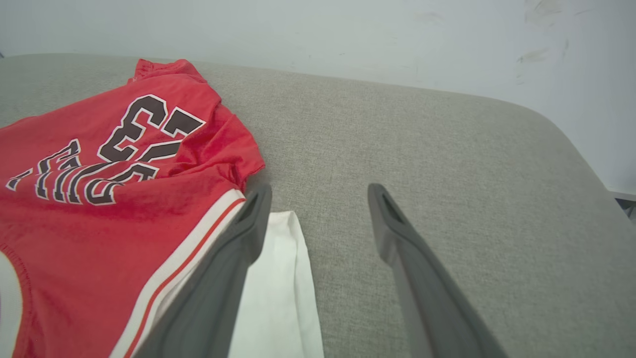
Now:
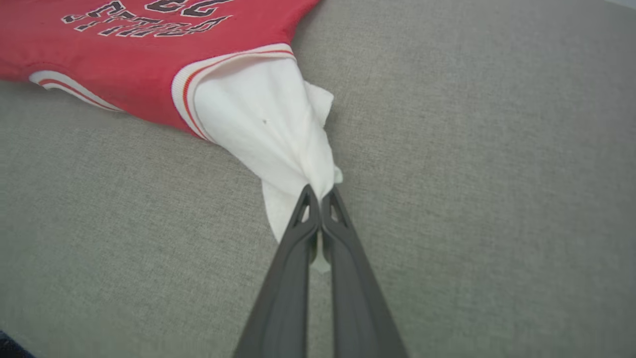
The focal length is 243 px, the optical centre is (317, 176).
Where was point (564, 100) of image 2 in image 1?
[483, 189]
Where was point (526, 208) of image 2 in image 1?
[469, 288]
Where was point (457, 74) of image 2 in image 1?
[401, 172]
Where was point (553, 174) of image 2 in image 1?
[484, 255]
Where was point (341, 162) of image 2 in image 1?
[315, 259]
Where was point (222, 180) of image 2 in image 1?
hidden
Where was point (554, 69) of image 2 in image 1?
[471, 164]
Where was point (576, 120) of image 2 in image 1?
[493, 205]
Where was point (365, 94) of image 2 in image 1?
[329, 192]
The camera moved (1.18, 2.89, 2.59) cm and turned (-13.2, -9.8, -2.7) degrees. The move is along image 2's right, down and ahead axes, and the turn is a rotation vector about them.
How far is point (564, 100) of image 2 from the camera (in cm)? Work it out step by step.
Match in image 1: (483, 189)
Lens distortion: too large to triangulate
Depth by eye ≈ 17.6 cm
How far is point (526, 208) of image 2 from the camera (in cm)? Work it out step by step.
Match in image 1: (469, 288)
Lens distortion: too large to triangulate
Depth by eye ≈ 14.1 cm
